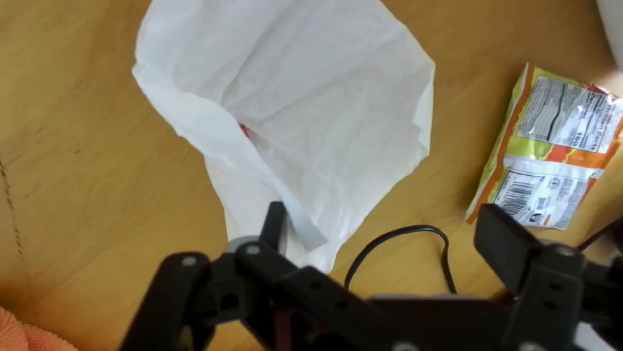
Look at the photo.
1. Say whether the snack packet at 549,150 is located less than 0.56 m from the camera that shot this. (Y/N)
Y
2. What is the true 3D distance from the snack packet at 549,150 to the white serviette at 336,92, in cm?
around 16.8 cm
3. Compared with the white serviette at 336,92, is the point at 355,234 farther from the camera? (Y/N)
Y
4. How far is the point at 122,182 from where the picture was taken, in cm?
around 20.5 cm
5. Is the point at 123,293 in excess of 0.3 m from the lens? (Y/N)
N
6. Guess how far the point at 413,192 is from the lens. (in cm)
around 27.1 cm
